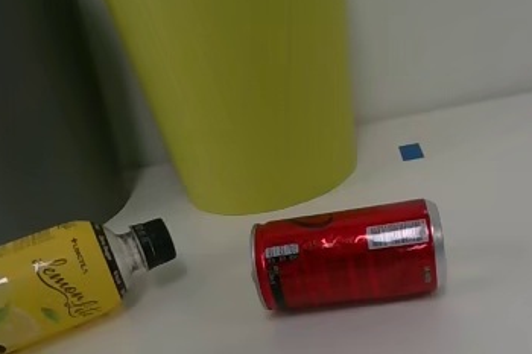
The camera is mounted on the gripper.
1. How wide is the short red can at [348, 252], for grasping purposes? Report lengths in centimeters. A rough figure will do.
5 centimeters.
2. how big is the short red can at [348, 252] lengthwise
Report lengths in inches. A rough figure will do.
4 inches.
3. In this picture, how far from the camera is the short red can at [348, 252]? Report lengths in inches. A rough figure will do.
13 inches.
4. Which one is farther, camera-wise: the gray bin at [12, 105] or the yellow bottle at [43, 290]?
The gray bin.
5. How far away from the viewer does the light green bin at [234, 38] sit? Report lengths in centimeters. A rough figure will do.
41 centimeters.
